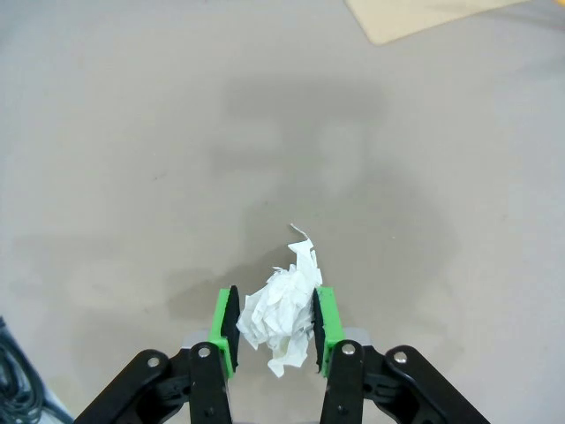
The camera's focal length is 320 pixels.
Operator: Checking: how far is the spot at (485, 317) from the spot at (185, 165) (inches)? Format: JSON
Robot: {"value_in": 7.8}
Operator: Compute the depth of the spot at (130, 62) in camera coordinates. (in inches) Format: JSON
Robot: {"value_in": 5.8}
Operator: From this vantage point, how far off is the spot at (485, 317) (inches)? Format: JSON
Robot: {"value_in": 6.6}
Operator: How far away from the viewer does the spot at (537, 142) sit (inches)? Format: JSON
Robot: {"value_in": 5.7}
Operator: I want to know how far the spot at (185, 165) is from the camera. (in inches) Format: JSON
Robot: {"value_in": 6.2}
